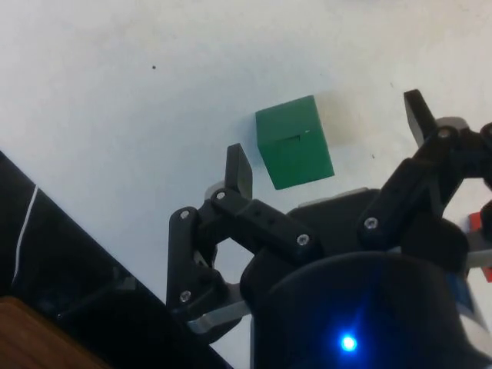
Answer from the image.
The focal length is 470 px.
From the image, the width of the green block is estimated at 50 mm.
